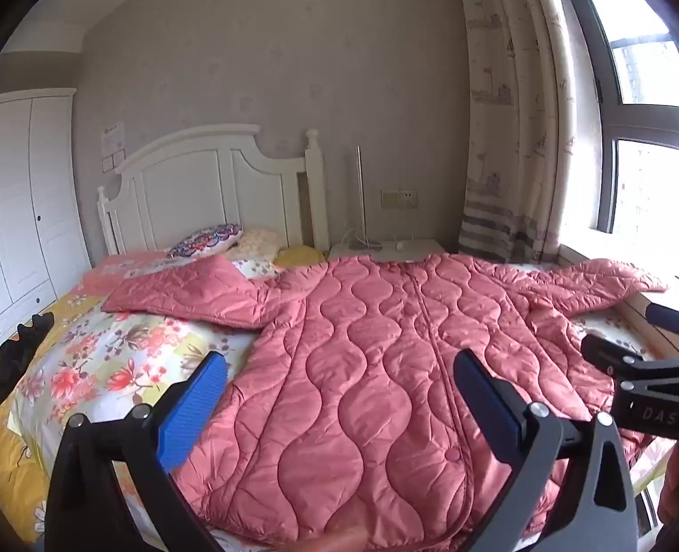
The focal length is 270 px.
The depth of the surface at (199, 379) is 8.5 cm.
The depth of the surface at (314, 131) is 111.9 cm.
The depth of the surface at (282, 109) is 111.0 cm.
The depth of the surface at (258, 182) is 123.3 cm.
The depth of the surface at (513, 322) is 36.6 cm.
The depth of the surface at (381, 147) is 117.0 cm.
